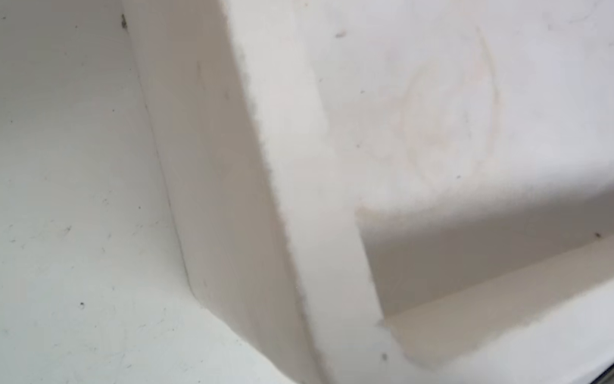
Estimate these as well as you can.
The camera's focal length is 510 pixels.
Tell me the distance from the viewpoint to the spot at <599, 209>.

15.1 cm

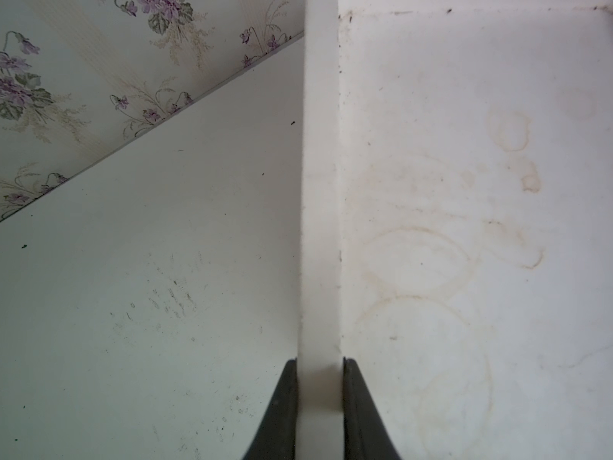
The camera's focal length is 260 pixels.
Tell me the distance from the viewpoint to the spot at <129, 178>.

42.0 cm

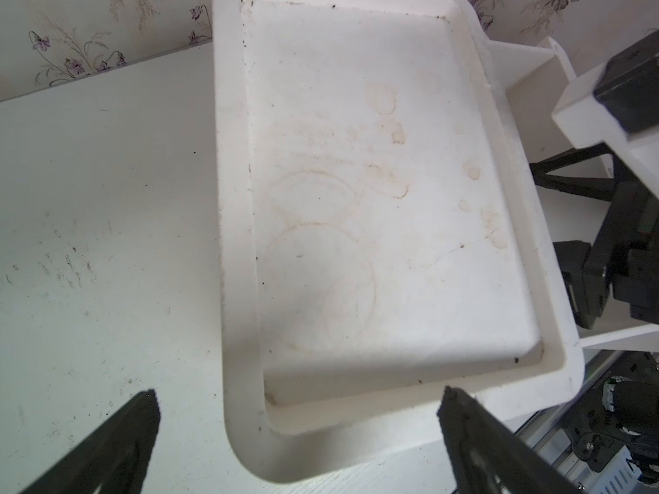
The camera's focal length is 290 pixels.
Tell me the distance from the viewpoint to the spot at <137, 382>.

32.2 cm

